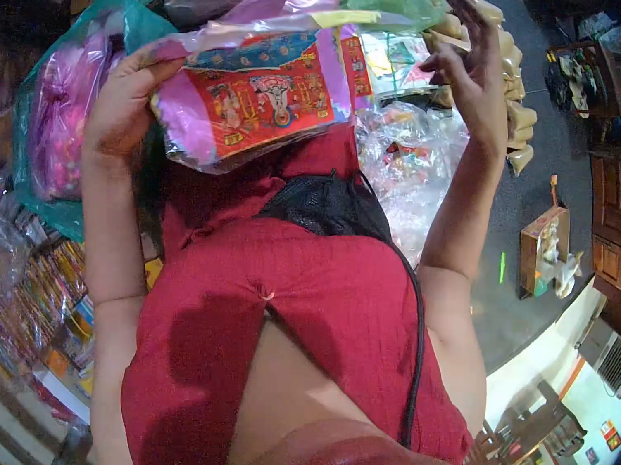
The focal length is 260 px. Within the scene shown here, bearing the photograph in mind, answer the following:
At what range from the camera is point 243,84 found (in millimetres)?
218

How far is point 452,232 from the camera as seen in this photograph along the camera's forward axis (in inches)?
11.39

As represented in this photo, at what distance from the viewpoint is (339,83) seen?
1.060ft

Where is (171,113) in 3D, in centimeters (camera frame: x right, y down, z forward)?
(-11.8, -10.4, 17.8)

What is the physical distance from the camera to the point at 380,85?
61.9 cm

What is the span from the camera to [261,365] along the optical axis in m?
0.145

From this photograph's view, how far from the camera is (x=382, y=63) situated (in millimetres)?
603

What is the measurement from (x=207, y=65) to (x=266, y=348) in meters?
0.256

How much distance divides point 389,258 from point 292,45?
0.279 m

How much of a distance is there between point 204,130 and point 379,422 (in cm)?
26.4

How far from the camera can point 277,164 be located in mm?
358

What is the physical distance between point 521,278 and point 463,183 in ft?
3.865

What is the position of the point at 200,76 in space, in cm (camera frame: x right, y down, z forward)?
(-10.1, -14.9, 19.2)

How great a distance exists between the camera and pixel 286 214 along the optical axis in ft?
1.075

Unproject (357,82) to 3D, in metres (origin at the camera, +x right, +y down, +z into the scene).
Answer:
(0.136, -0.417, 0.611)

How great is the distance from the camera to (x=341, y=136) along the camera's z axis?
347 mm

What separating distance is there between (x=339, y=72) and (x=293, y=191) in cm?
19.4

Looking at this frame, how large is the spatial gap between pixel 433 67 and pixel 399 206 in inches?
14.09
